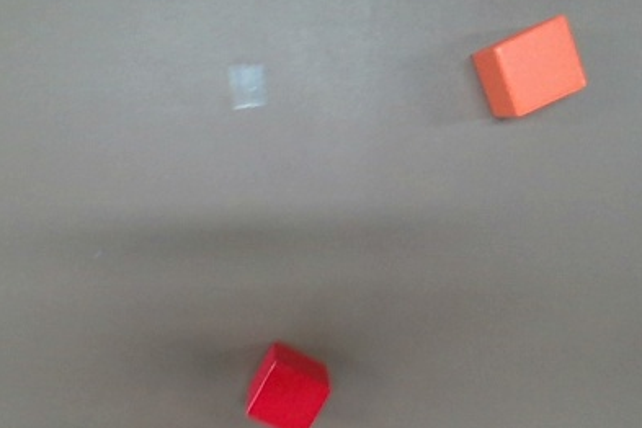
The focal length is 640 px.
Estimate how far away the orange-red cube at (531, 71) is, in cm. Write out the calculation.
Real size ≈ 5.2 cm
Endpoints: (516, 33), (545, 106)
Size in pixels = √((545 - 516)² + (106 - 33)²) = 79 px
Depth = focal length × real size / size in pixels = 640 × 5.2 / 79 = 42.1 cm
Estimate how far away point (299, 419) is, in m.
0.49
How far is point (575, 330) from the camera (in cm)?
51.5
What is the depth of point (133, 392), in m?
0.53
